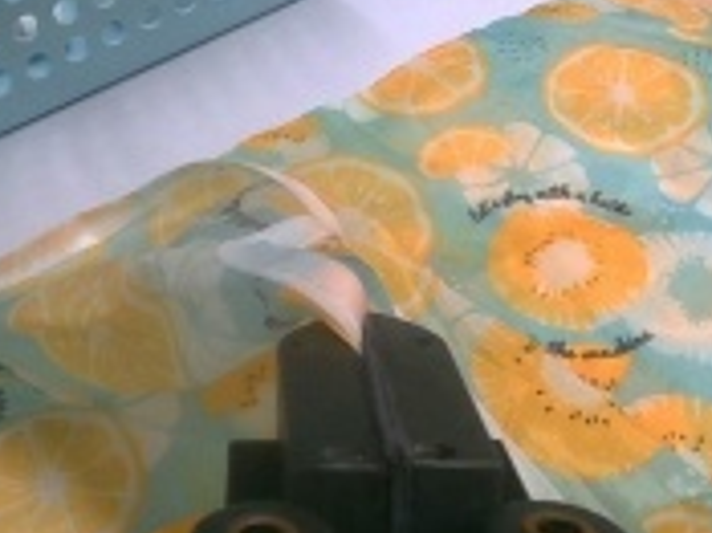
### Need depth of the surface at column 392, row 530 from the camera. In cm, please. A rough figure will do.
8 cm

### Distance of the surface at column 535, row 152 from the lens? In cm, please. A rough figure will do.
30 cm

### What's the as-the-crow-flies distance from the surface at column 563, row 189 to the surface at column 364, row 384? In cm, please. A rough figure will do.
20 cm

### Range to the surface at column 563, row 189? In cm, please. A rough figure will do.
29 cm

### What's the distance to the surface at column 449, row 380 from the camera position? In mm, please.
100 mm

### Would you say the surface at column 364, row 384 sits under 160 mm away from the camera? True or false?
true

